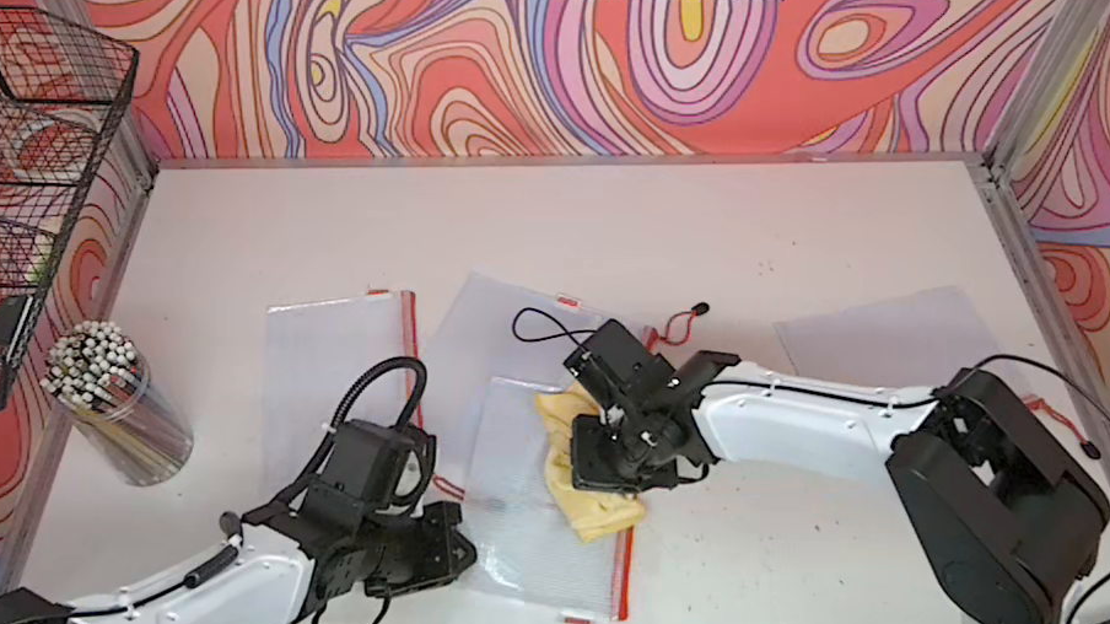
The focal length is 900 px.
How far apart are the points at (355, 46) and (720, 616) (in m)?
0.776
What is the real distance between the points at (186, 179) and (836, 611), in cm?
96.6
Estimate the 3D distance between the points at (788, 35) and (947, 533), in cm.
76.3
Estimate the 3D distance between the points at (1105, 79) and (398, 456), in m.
0.921
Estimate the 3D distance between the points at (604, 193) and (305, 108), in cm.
42.3
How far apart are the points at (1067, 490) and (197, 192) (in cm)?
109.3
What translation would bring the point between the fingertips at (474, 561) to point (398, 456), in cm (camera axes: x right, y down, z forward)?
-5.4, -13.4, -13.5
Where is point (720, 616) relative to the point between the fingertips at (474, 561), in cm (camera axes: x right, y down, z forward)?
23.5, 4.7, -1.3
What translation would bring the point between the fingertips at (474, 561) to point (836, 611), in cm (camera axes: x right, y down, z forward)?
34.8, 4.4, -1.0
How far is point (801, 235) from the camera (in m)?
1.144
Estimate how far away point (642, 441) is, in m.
0.712
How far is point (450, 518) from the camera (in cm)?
79.4
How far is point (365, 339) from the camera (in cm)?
105.1
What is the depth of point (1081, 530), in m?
0.514
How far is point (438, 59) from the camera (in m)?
1.144
